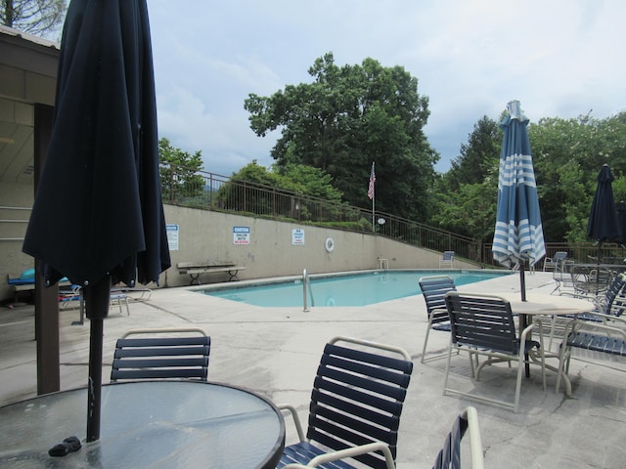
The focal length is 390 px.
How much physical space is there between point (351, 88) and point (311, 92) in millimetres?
2853

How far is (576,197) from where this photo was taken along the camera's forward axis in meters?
17.4

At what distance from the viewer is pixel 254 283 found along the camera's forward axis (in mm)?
12734

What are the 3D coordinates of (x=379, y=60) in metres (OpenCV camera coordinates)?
(4.59, -12.15, 27.00)

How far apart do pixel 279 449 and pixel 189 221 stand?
11.2 metres

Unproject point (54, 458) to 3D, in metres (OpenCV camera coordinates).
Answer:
(-0.83, 0.72, 1.24)

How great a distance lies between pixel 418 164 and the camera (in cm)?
2598

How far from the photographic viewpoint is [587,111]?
18672mm

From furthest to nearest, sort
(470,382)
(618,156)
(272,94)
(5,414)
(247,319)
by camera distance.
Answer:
(272,94) > (618,156) > (247,319) > (470,382) > (5,414)

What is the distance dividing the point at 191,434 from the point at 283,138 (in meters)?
26.5

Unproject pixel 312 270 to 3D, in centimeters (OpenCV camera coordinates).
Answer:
(-2, 147, 1600)

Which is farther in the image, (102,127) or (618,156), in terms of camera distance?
(618,156)

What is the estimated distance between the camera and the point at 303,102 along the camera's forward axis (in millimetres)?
25500

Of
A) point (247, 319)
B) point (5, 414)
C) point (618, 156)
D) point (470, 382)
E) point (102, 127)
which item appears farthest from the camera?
point (618, 156)

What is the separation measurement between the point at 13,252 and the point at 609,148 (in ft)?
71.4

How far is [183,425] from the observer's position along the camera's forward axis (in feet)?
4.72

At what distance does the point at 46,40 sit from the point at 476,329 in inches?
149

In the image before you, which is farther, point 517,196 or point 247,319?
point 247,319

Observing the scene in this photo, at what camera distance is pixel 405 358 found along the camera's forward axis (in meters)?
1.76

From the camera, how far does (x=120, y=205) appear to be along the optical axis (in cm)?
122

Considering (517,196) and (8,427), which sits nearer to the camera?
(8,427)

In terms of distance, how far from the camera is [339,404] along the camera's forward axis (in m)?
1.78

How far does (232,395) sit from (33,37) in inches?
105
